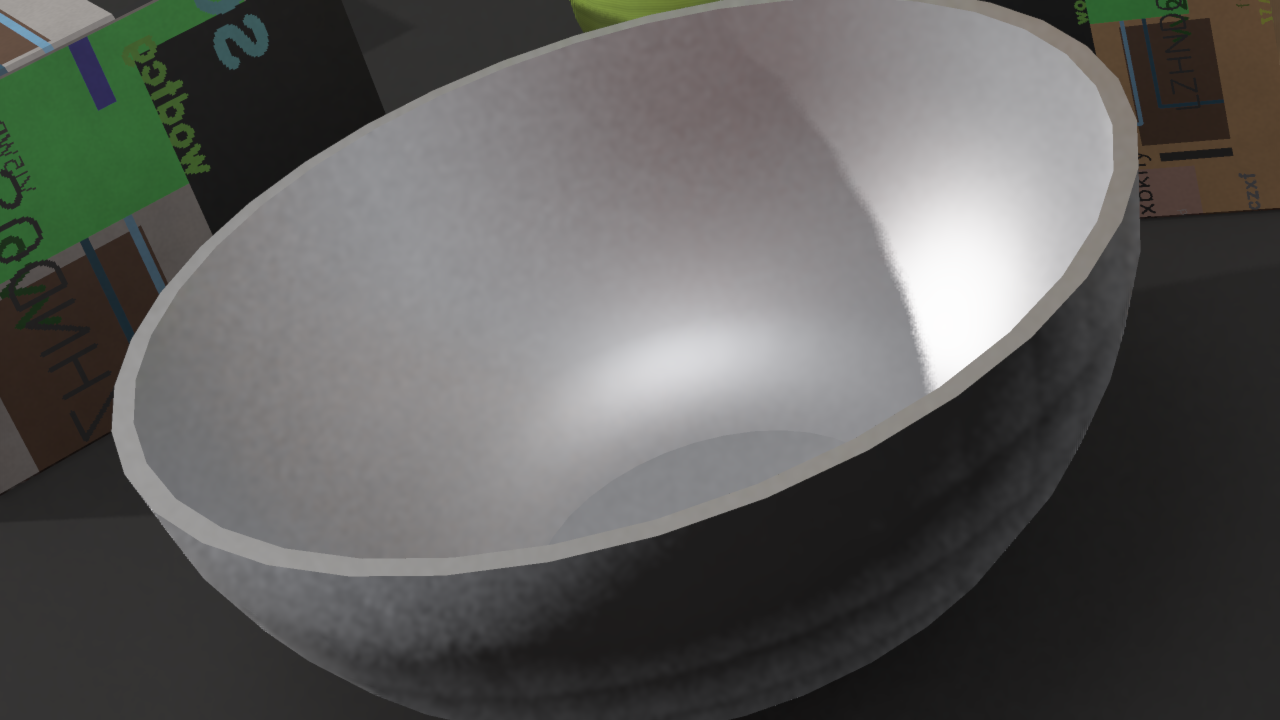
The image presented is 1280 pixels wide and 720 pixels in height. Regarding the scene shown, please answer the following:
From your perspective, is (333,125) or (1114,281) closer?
(1114,281)

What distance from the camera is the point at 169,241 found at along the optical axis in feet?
1.321

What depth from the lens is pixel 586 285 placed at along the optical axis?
0.357 m

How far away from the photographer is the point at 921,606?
26.3 cm

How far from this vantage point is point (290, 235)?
1.108 feet

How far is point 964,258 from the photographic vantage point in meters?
0.331

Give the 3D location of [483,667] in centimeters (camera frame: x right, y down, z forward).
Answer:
(-1.8, 3.4, 25.2)

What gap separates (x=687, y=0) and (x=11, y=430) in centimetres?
14.2

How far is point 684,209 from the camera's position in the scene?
356 mm

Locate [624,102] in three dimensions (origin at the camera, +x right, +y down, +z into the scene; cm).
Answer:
(-0.2, -4.1, 35.4)

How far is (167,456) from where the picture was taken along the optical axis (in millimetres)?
296

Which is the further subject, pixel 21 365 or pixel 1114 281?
pixel 21 365

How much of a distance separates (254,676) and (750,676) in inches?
4.09

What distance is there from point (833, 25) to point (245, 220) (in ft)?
0.304

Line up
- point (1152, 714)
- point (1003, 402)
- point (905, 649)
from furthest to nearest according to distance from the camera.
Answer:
point (905, 649)
point (1152, 714)
point (1003, 402)

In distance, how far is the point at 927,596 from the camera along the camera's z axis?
0.859 ft
